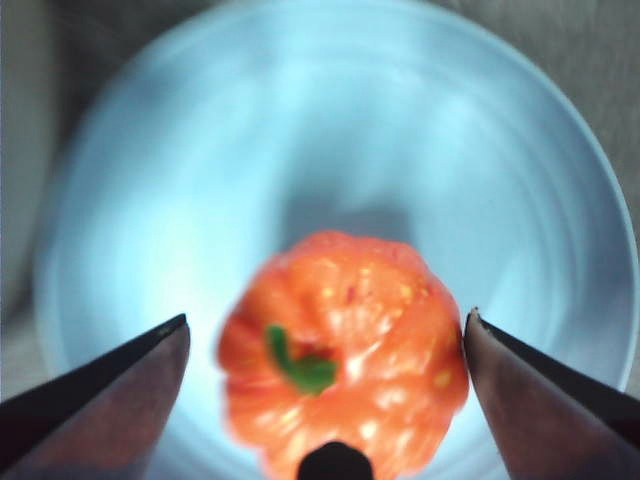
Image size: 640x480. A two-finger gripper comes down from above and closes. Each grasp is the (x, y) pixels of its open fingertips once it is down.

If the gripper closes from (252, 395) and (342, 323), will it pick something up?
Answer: Yes

